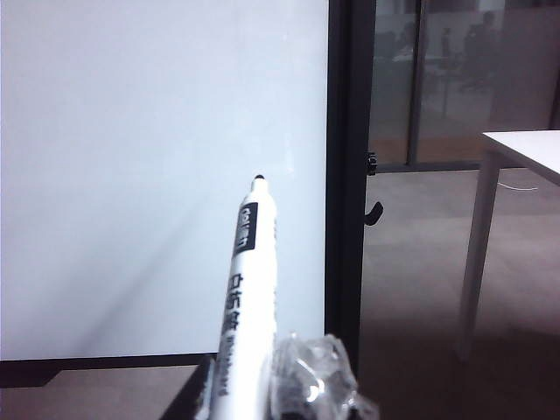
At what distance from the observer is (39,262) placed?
1.359ft

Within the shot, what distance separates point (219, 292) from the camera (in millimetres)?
436

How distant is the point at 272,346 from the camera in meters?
0.099

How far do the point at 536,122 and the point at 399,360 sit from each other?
95.41 inches

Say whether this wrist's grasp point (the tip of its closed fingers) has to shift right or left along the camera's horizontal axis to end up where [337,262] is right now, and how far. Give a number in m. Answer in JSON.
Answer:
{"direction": "right", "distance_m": 0.064}

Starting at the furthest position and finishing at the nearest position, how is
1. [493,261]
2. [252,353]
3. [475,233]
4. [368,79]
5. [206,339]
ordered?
[493,261]
[475,233]
[206,339]
[368,79]
[252,353]

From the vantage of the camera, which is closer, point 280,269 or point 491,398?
point 280,269

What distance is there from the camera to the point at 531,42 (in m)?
2.745

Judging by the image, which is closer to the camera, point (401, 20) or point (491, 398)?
point (491, 398)

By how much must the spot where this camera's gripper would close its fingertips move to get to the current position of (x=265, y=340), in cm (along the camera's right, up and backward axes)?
(0.4, 0.5, -0.3)

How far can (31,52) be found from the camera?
334mm

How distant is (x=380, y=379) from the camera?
1.341 meters

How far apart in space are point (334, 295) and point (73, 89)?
12.68 inches

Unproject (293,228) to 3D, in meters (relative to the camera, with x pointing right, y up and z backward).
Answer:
(0.009, -0.021, -0.410)

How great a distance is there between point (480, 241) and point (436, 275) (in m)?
0.729

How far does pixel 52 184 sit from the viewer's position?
38.2 cm

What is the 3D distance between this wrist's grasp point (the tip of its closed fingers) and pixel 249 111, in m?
0.295

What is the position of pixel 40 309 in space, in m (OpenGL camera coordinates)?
(-0.267, -0.110, -0.436)

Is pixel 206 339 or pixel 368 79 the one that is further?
pixel 206 339

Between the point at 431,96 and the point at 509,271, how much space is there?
1552 millimetres

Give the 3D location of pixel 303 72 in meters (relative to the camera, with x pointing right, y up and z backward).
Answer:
(0.016, 0.120, -0.349)

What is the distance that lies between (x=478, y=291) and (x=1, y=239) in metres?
1.280

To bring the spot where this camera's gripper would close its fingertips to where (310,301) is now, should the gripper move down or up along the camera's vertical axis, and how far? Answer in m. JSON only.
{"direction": "down", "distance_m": 0.067}

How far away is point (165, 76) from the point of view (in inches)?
13.65

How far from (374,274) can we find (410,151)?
5.069 feet

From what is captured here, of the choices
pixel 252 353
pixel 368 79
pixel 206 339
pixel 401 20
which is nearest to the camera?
pixel 252 353

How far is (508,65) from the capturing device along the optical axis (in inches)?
111.03
